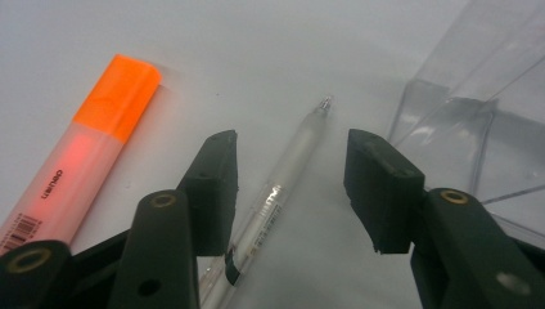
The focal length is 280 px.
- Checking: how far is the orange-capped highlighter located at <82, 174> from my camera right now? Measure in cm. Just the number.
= 11.6
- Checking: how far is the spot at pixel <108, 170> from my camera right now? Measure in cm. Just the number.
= 12.6
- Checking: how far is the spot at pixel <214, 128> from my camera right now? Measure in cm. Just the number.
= 13.9
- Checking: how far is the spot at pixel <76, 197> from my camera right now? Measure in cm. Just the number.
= 11.4
